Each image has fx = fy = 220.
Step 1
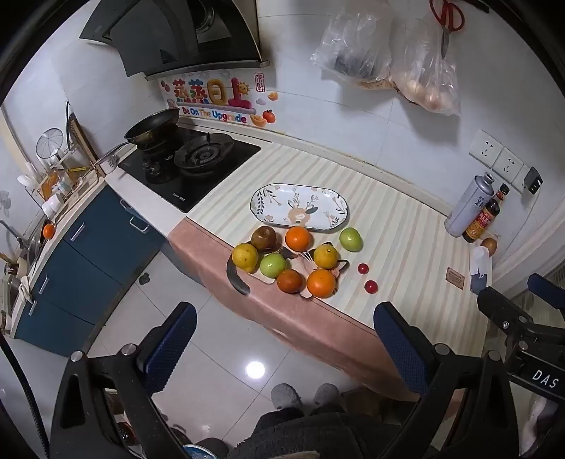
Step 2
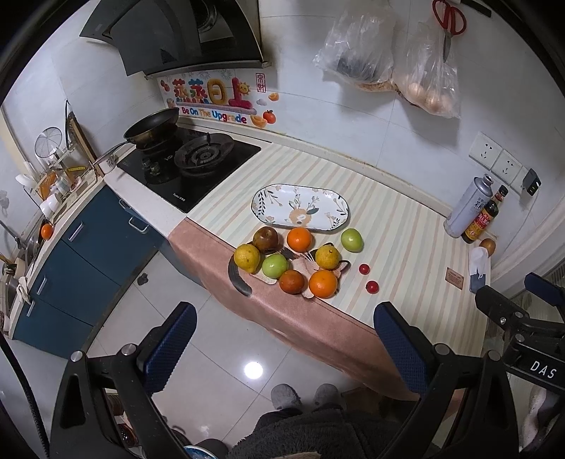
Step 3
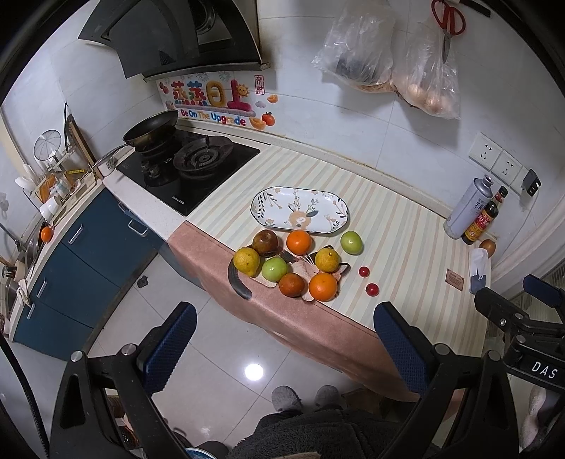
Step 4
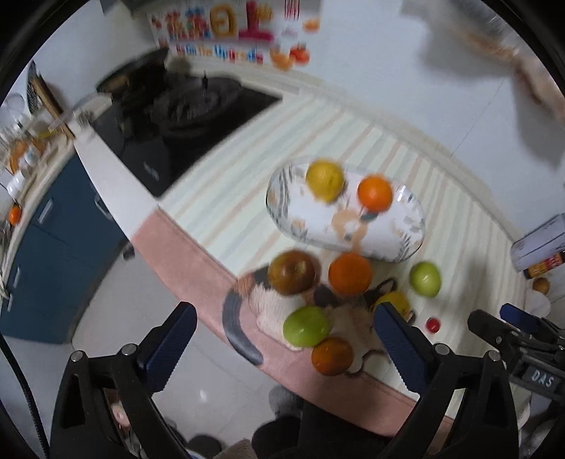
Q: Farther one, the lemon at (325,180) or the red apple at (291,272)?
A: the lemon
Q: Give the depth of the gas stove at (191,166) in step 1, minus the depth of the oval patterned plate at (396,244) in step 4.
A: 36.7 cm
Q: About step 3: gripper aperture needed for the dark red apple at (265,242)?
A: 6.4 cm
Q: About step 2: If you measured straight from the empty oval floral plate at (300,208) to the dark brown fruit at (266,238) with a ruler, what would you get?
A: 16.7 cm
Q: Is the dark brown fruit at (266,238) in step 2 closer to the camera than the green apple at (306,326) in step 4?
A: no
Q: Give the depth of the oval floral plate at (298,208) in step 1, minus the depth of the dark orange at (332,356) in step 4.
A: 38.8 cm
